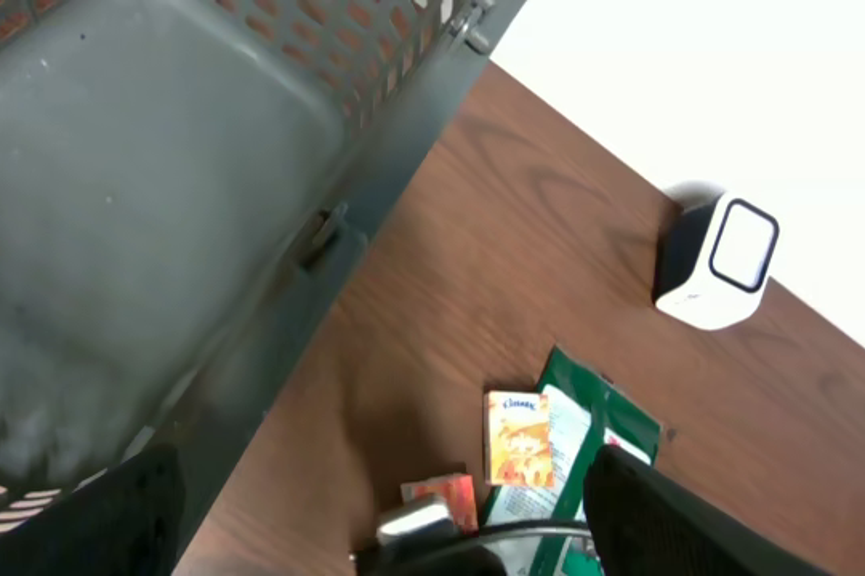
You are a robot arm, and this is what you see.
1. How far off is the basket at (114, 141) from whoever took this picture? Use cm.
It's about 38.1 centimeters away.
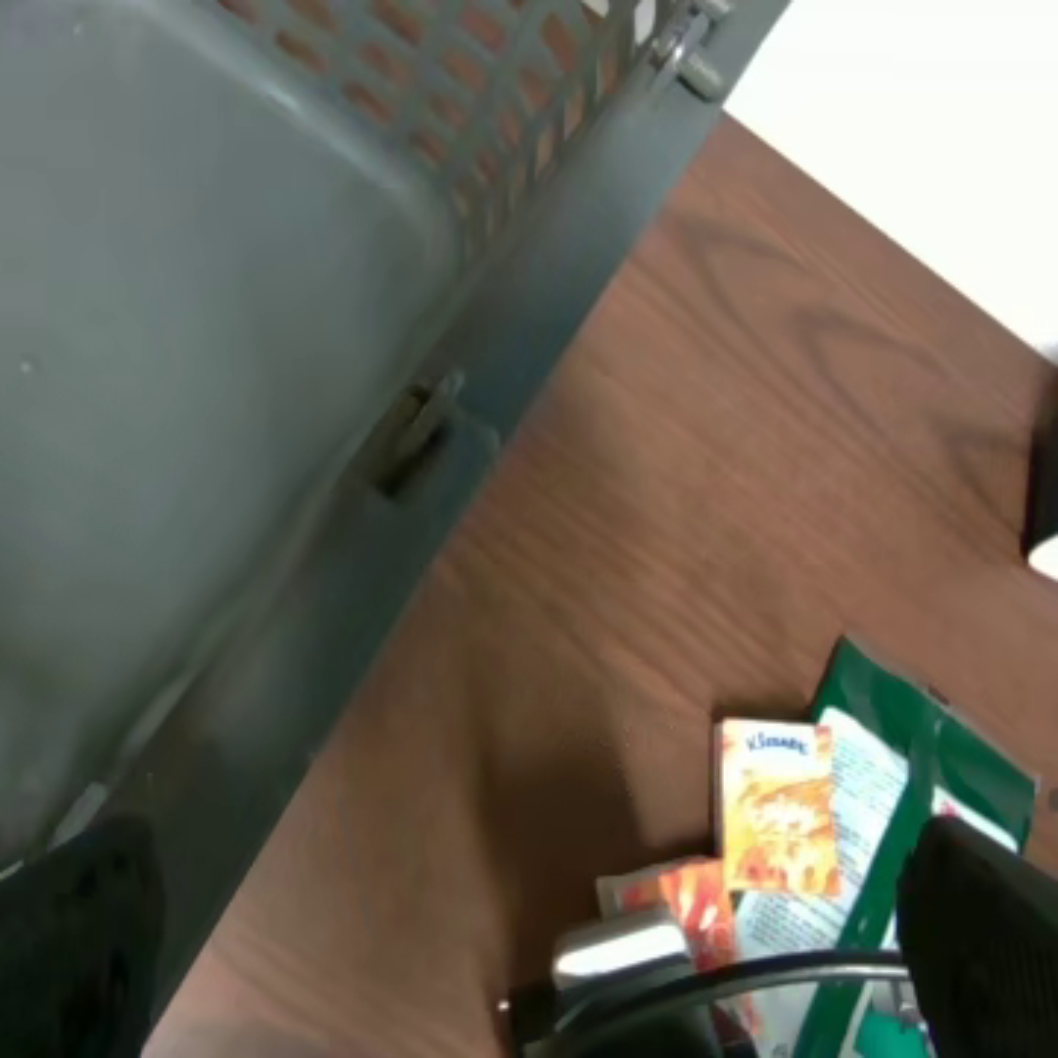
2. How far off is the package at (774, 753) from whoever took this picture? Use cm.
It's about 42.8 centimeters away.
